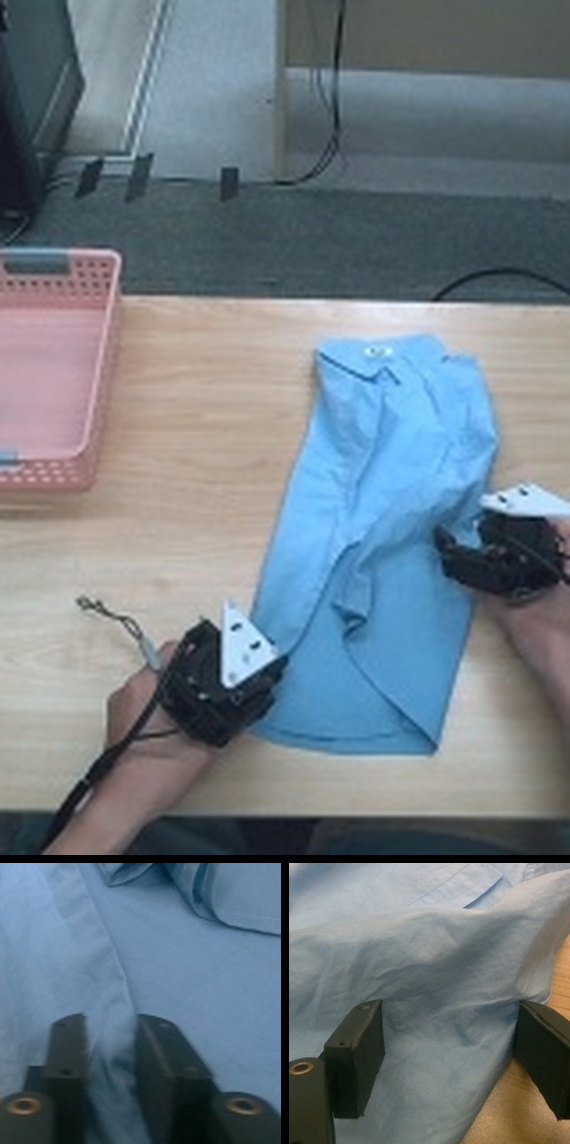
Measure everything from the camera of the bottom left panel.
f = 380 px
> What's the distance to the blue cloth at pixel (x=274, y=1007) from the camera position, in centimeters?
11.9 cm, roughly.
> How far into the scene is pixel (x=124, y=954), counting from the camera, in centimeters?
Close to 12.6 cm.
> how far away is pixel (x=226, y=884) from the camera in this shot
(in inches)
Somewhere near 6.2 in.
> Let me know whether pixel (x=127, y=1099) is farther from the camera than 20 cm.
nope
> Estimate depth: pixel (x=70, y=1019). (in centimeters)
Maybe 9.7 cm.
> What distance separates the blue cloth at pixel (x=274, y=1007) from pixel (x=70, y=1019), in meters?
Roughly 0.061 m.
